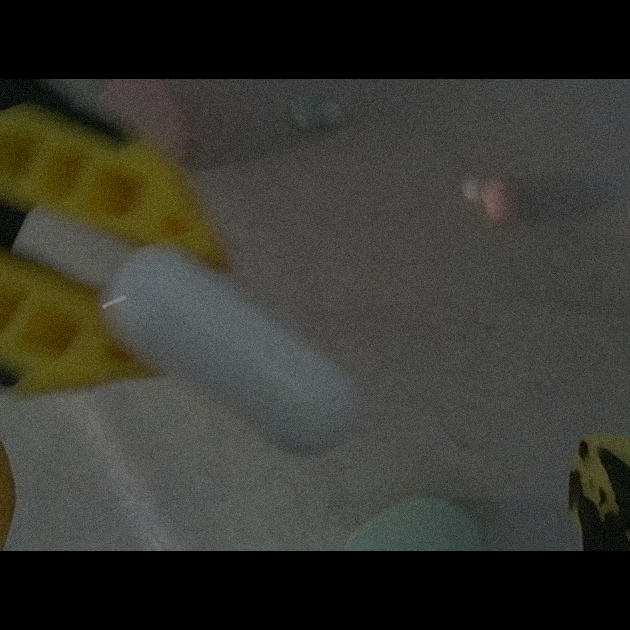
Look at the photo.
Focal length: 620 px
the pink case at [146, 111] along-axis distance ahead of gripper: 25.9 centimetres
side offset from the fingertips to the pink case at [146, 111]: left 7.4 centimetres
